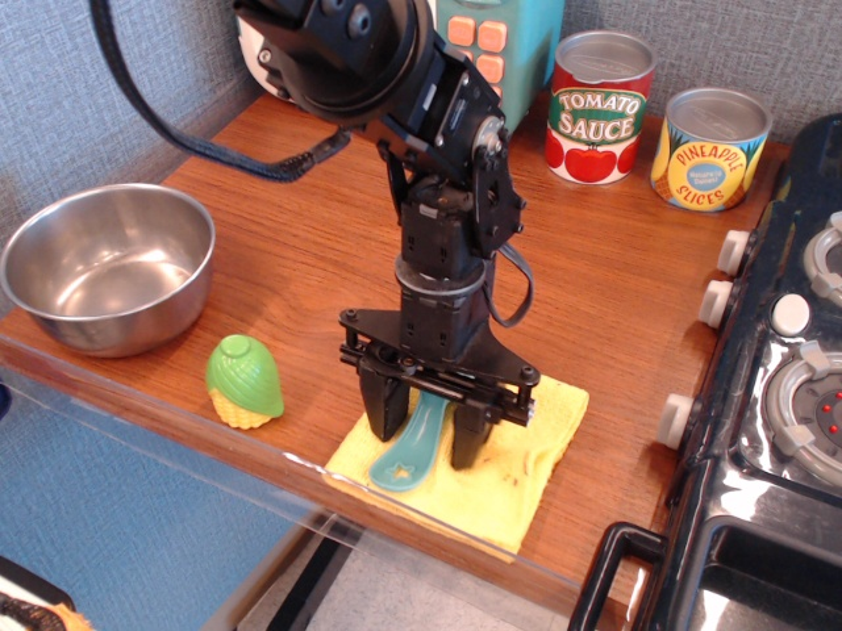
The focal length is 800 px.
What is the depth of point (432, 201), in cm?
32.3
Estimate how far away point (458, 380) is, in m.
0.382
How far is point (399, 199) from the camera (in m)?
0.334
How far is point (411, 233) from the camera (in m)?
0.331
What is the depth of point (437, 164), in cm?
28.5
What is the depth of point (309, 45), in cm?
20.7
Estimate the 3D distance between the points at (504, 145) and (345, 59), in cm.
10.7
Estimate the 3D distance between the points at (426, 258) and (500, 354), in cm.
6.6
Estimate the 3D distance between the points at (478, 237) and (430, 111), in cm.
6.6
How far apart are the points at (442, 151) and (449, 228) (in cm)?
5.0
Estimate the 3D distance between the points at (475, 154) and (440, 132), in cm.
2.9
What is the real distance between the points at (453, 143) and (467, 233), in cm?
5.4
